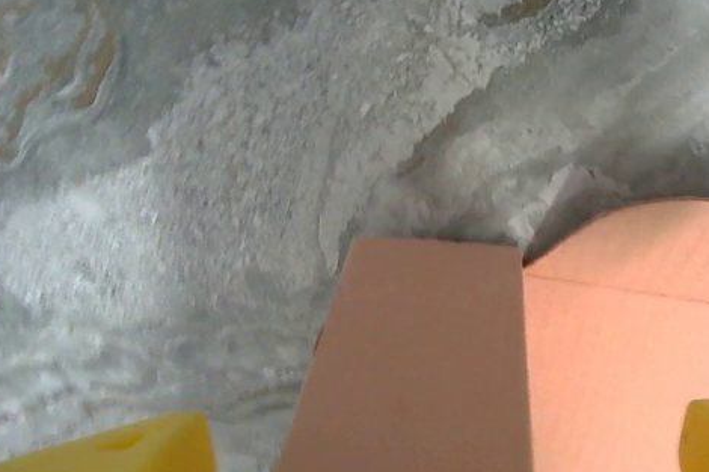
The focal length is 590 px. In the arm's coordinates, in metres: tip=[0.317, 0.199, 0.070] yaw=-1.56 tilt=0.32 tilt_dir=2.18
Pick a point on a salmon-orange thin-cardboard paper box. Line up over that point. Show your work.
Salmon-orange thin-cardboard paper box: at (429, 459)
Where the gripper would land: (446, 434)
Offset right in the picture ≈ -0.002 m
Offset up in the picture ≈ -0.004 m
Picture right, in the arm's axes = (cos(yaw), sin(yaw)) = (cos(-1.56), sin(-1.56)) = (0.011, -1.000)
Picture up, in the arm's axes = (-sin(yaw), cos(yaw)) = (1.000, 0.011)
Move = offset right * picture right + offset up * picture up = -0.002 * (0.011, -1.000) + (-0.004) * (1.000, 0.011) = (-0.004, 0.002) m
Goal = tip + move = (0.317, 0.199) + (-0.004, 0.002) = (0.313, 0.201) m
Length of the move = sqrt((-0.004)^2 + 0.002^2) = 0.004 m
Lined up before moving (within 0.02 m)? 0.004 < 0.02, so yes
